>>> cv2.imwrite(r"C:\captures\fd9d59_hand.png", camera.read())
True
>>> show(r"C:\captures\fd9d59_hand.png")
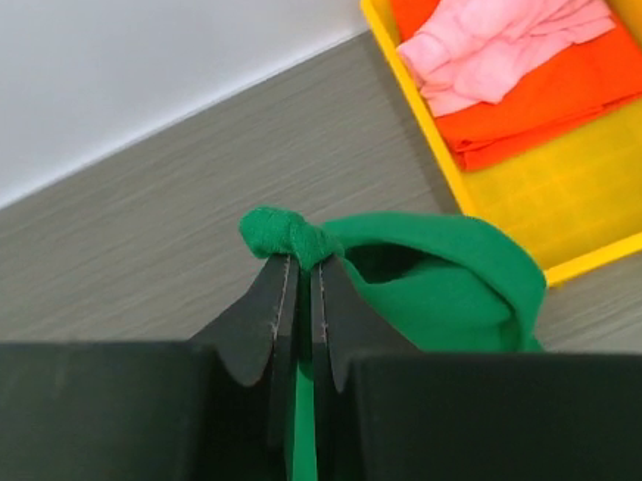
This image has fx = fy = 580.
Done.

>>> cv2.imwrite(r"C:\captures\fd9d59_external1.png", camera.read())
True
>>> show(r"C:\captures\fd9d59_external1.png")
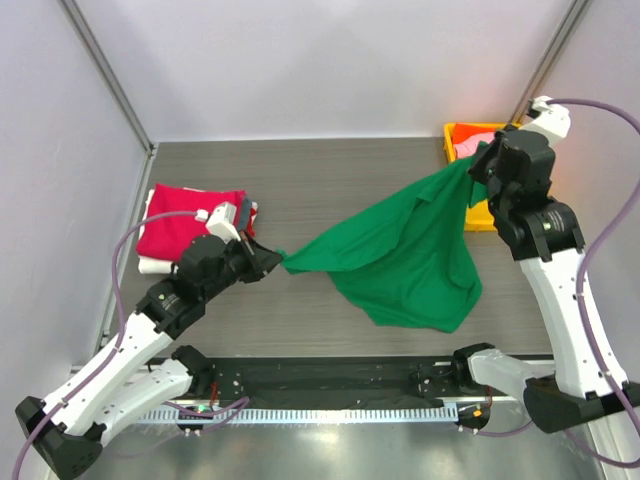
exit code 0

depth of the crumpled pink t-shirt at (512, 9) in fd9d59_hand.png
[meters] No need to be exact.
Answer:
0.55 metres.
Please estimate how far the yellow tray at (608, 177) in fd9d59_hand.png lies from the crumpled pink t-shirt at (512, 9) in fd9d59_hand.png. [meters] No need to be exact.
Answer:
0.19 metres.
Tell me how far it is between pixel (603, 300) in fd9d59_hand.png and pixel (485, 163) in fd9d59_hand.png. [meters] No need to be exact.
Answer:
0.16 metres.
